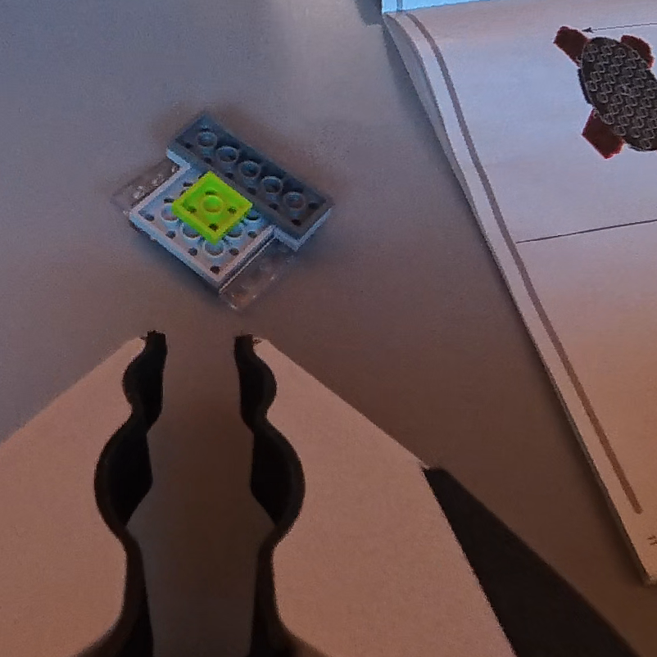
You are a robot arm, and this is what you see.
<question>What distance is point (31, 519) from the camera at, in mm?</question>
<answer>79 millimeters</answer>
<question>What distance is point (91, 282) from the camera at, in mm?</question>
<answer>175 millimeters</answer>
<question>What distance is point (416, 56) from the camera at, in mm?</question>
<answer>236 millimeters</answer>
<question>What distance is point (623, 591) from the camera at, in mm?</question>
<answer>167 millimeters</answer>
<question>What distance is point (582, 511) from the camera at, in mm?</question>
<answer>175 millimeters</answer>
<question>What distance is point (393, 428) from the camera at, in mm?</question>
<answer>174 millimeters</answer>
